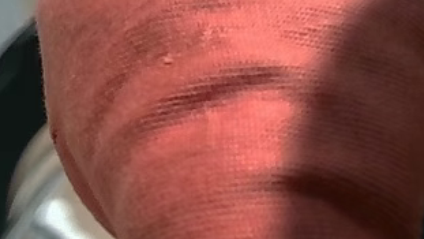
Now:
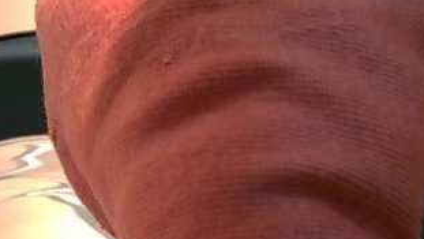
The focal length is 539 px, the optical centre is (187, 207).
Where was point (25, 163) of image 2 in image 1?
hidden
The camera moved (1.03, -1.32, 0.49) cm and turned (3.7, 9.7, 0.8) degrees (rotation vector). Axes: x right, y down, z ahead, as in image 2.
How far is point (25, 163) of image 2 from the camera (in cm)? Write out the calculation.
Match in image 1: hidden, so can't triangulate
Estimated depth ≈ 30.6 cm
